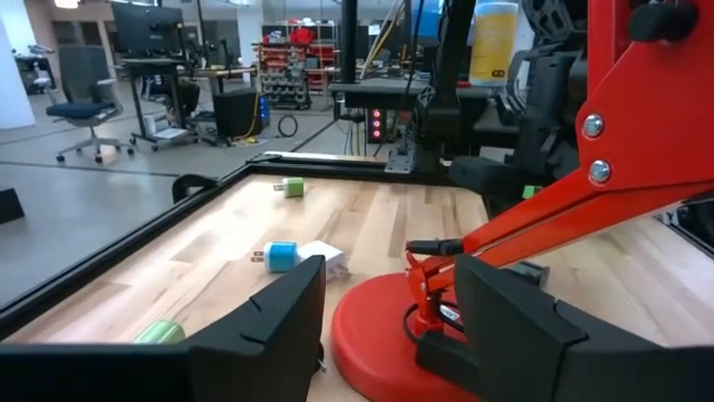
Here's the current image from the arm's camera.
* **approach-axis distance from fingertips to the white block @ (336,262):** 26 centimetres.
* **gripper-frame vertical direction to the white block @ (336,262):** Down.
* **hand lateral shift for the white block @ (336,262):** Left: 4 centimetres.
